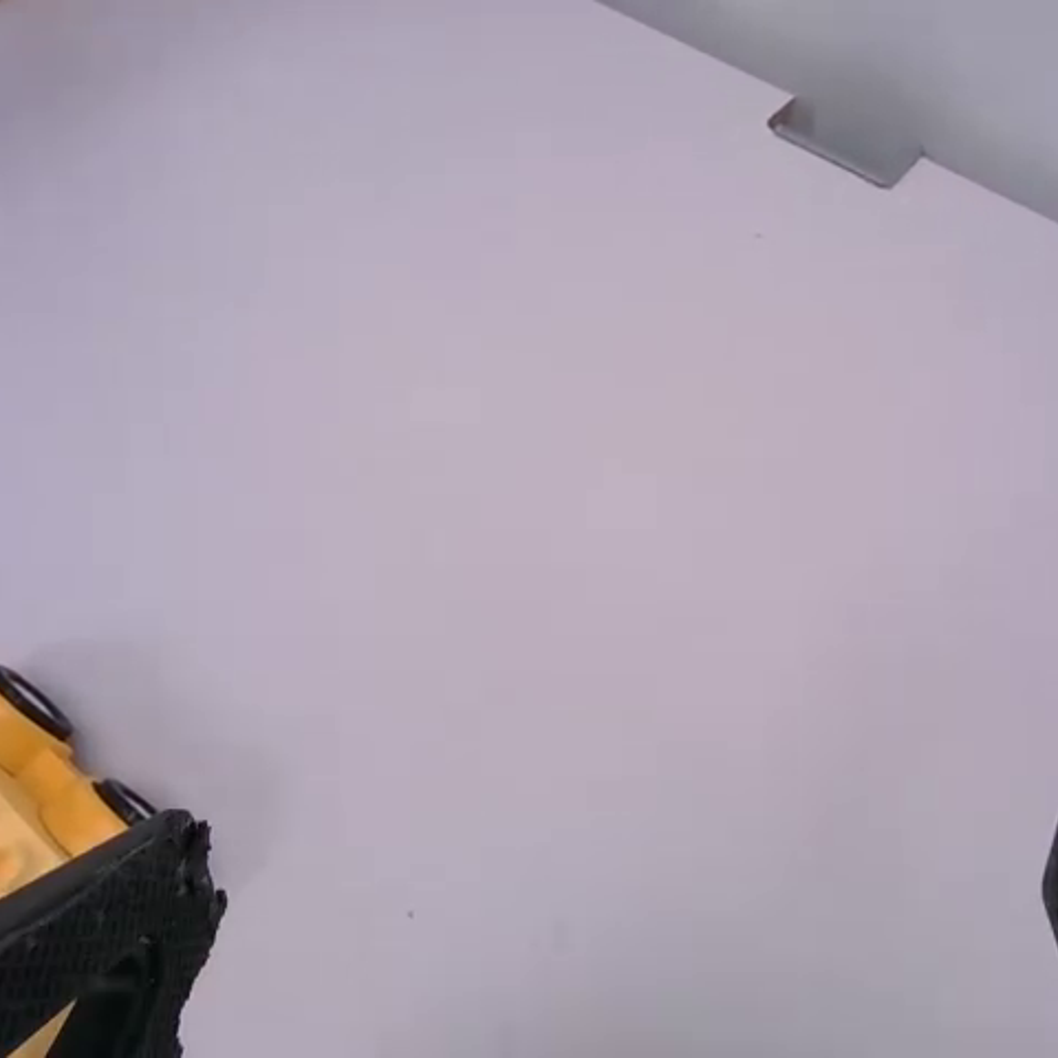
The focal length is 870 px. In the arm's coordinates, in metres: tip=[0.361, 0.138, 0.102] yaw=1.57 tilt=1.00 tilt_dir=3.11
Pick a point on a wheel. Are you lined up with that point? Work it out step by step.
Wheel: at (31, 704)
Going straight down, the gripper lands at: (604, 972)
Gap right in the image ≈ -0.148 m
Gap up in the image ≈ 0.059 m
Image right, in the arm's axes = (cos(yaw), sin(yaw)) = (cos(1.57), sin(1.57)) = (0.001, 1.000)
Image up, in the arm's axes = (-sin(yaw), cos(yaw)) = (-1.000, 0.001)
Move = gap right * image right + gap up * image up = -0.148 * (0.001, 1.000) + 0.059 * (-1.000, 0.001) = (-0.059, -0.148) m
Goal = tip + move = (0.361, 0.138) + (-0.059, -0.148) = (0.302, -0.010) m
Length of the move = sqrt((-0.059)^2 + (-0.148)^2) = 0.159 m
Lined up (within 0.02 m)? 0.159 >= 0.02, so no
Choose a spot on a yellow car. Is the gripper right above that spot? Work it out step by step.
Yellow car: at (7, 805)
Going straight down, the gripper lands at: (604, 972)
Gap right in the image ≈ -0.136 m
Gap up in the image ≈ 0.030 m
Image right, in the arm's axes = (cos(yaw), sin(yaw)) = (cos(1.57), sin(1.57)) = (0.001, 1.000)
Image up, in the arm's axes = (-sin(yaw), cos(yaw)) = (-1.000, 0.001)
Move = gap right * image right + gap up * image up = -0.136 * (0.001, 1.000) + 0.030 * (-1.000, 0.001) = (-0.030, -0.136) m
Goal = tip + move = (0.361, 0.138) + (-0.030, -0.136) = (0.331, 0.002) m
Length of the move = sqrt((-0.030)^2 + (-0.136)^2) = 0.139 m
Lined up (within 0.02 m)? 0.139 >= 0.02, so no
